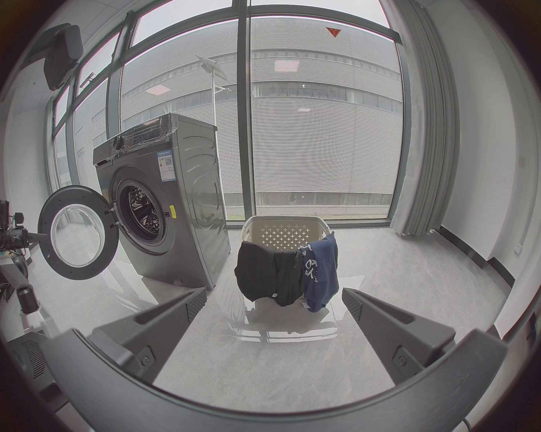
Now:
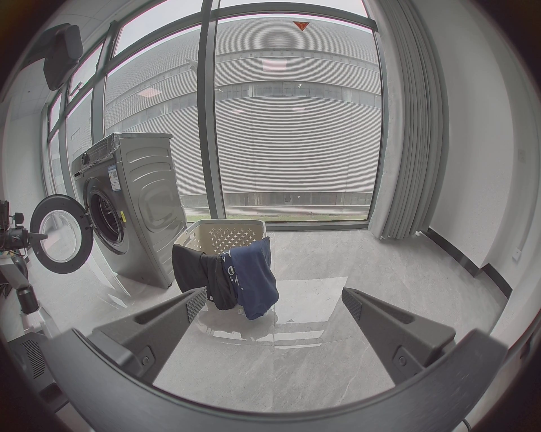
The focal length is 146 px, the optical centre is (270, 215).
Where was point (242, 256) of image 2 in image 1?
[323, 249]
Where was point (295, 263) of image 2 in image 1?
hidden
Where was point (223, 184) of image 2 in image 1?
[256, 182]
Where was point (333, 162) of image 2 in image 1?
[361, 164]
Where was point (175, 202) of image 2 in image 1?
[219, 198]
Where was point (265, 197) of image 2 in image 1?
[297, 195]
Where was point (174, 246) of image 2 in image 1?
[243, 243]
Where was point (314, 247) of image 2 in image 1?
[347, 243]
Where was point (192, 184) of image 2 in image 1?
[223, 181]
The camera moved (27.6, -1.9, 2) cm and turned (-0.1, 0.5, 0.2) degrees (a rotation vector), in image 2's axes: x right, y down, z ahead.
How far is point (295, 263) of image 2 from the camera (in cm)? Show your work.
In image 1: hidden, so can't triangulate
Estimated depth ≈ 92.5 cm
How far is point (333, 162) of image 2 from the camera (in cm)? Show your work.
In image 1: (361, 164)
Lens distortion: too large to triangulate
Estimated depth ≈ 113.5 cm
